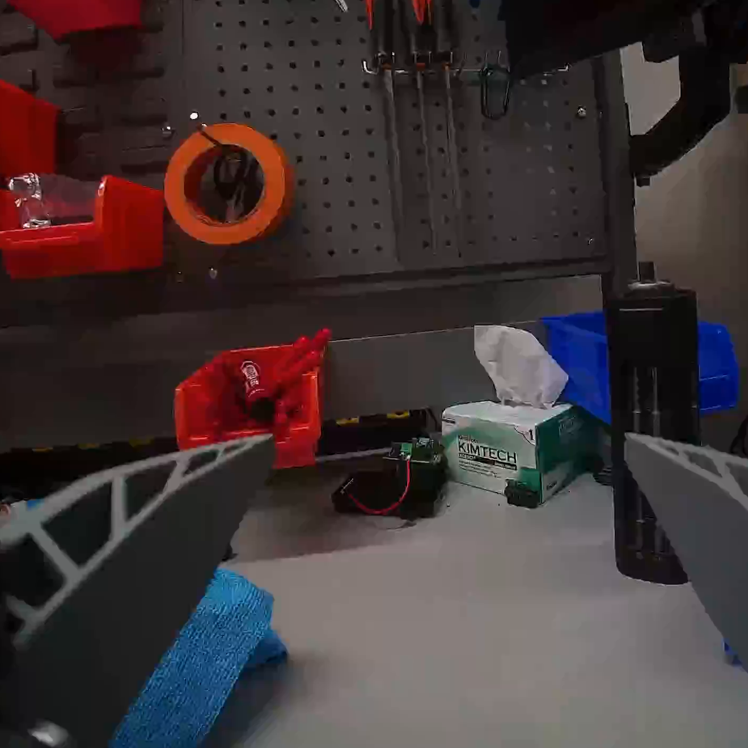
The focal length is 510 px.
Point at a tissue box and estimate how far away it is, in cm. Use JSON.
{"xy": [517, 452], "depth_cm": 47.6}
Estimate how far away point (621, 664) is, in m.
0.262
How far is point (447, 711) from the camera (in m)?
0.241
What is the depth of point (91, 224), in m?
0.359
